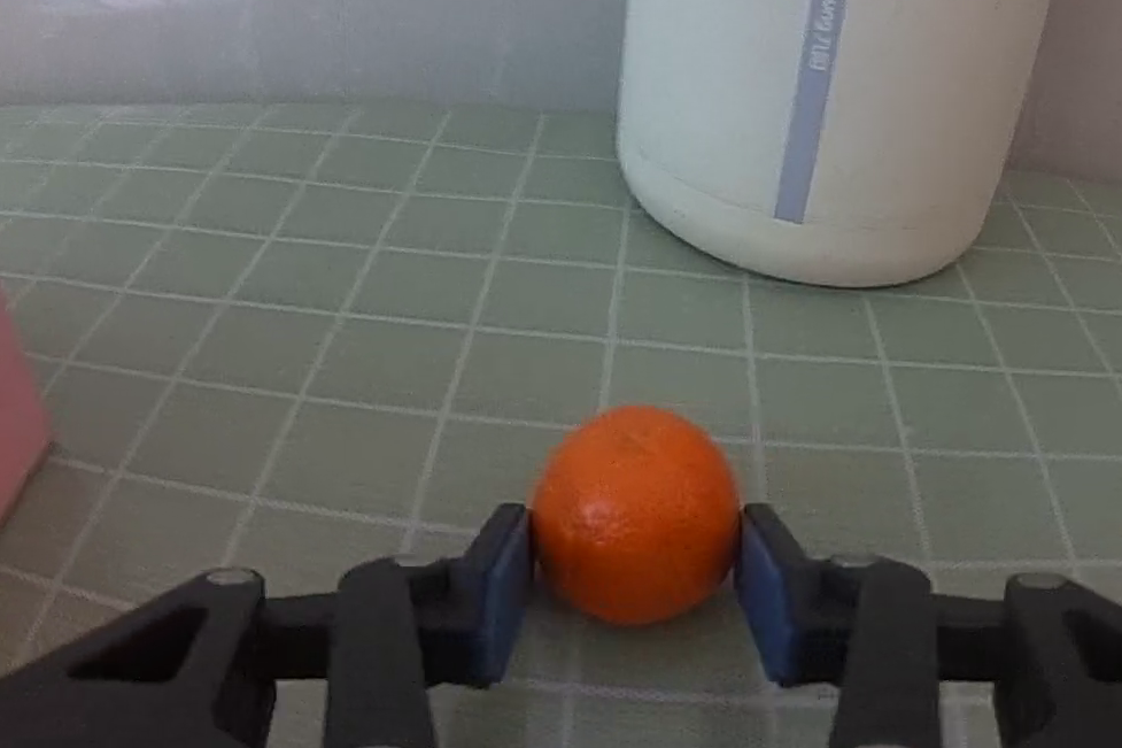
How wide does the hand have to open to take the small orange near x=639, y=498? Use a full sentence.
From the image, the width of the small orange near x=639, y=498 is estimated at 31 mm.
